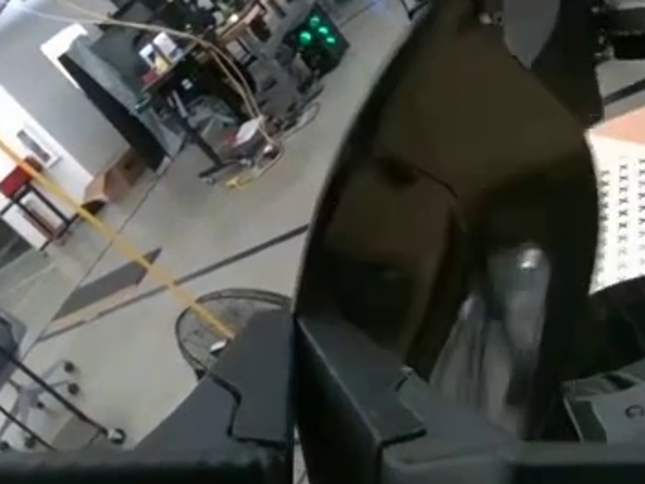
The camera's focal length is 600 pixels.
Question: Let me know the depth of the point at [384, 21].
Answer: 481cm

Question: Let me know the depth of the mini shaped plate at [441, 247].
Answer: 12cm

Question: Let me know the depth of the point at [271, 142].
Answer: 435cm

